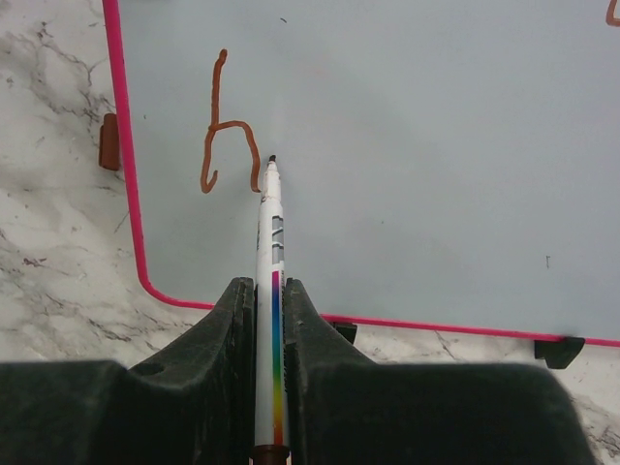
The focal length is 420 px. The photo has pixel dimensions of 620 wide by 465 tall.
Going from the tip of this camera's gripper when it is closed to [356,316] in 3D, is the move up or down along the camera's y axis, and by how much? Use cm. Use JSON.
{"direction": "down", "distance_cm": 3.5}

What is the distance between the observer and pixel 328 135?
0.631 feet

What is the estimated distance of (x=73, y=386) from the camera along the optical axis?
0.031 metres

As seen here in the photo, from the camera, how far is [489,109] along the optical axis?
0.615 ft

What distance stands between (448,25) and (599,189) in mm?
121

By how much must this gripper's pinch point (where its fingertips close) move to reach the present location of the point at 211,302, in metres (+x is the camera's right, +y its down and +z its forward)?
(-0.049, 0.025, 0.115)

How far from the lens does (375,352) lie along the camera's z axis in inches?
11.76

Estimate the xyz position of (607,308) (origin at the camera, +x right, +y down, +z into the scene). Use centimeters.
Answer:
(19.2, 4.9, 27.9)

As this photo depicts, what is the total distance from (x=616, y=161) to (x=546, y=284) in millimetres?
86

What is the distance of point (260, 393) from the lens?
0.111m

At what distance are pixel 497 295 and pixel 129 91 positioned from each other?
0.237 m

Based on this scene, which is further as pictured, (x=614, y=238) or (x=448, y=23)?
(x=614, y=238)

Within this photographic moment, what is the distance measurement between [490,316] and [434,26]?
0.628 feet

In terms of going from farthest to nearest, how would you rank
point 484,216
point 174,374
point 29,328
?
1. point 29,328
2. point 484,216
3. point 174,374

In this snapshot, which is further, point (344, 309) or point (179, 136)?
point (344, 309)

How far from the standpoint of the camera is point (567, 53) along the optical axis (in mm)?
173

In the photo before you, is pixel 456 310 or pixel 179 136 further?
pixel 456 310

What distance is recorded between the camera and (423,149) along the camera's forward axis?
199mm

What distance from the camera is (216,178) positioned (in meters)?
0.205

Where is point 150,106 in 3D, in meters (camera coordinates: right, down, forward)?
(-0.070, -0.055, 0.180)

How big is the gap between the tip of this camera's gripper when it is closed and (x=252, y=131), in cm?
7.9

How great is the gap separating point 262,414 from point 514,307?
8.73 inches

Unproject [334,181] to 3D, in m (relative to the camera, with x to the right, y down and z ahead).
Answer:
(0.012, -0.025, 0.209)

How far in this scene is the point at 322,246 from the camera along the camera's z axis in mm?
237

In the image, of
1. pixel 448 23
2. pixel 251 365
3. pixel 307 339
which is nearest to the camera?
pixel 307 339

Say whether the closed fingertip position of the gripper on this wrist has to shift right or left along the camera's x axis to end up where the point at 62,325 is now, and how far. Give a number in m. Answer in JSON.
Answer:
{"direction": "left", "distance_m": 0.148}
